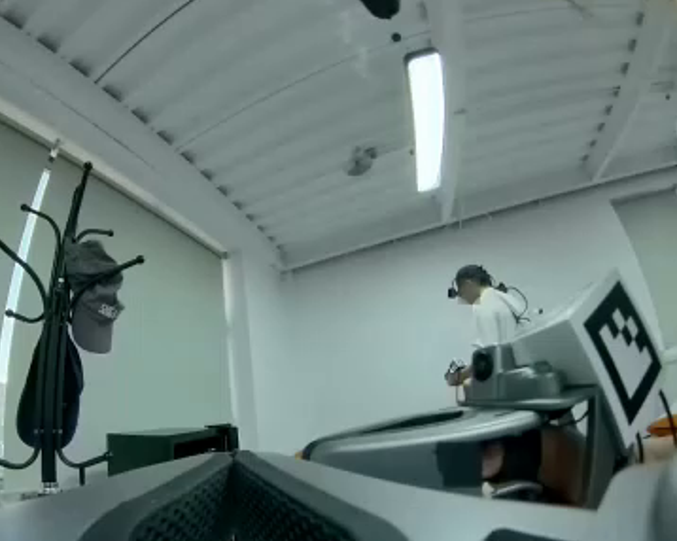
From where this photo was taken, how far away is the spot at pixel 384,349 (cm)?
Roughly 311.4 centimetres.
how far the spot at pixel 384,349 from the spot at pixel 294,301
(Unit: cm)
I'd say 122.0 centimetres.
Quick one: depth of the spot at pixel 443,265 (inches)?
It's about 132.8 inches away.
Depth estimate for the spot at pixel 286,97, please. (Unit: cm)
Somewhere near 182.7 centimetres.
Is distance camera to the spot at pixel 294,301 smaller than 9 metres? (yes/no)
yes
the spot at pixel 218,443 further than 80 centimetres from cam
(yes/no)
yes
